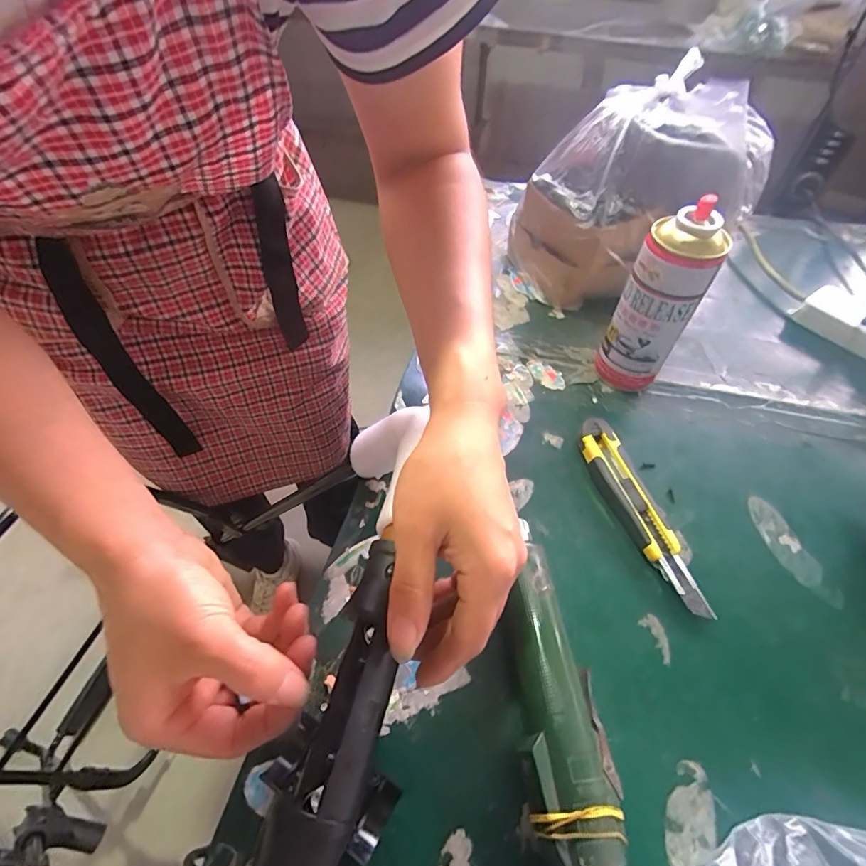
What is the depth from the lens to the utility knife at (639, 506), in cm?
38.7
